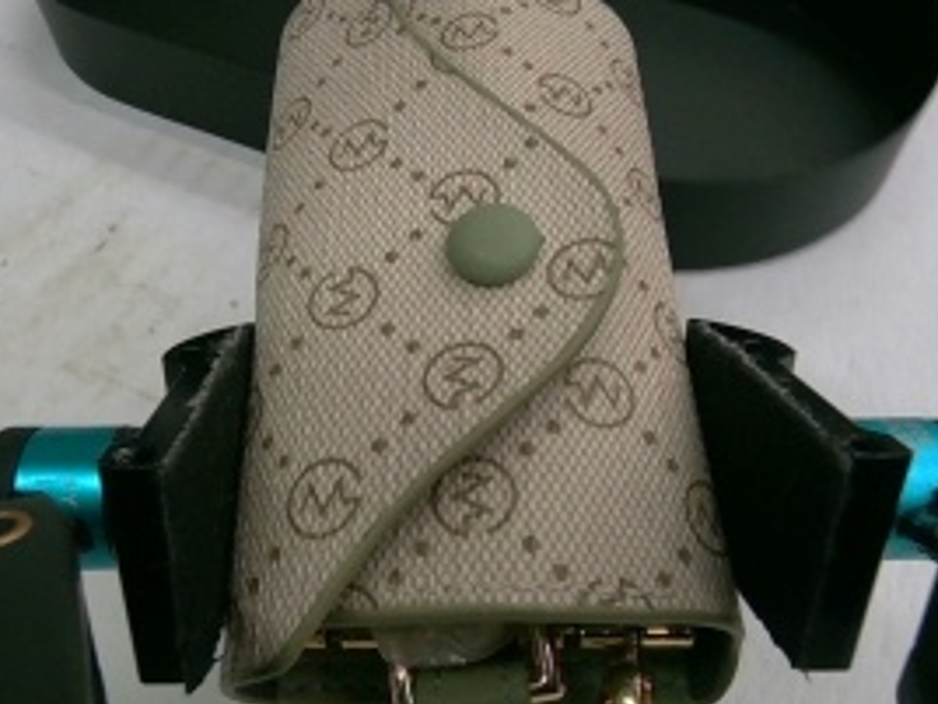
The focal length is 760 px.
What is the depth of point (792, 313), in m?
0.19
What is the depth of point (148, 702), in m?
0.14
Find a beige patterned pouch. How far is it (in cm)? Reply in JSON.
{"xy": [484, 544], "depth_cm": 8.1}
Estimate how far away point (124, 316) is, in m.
0.20
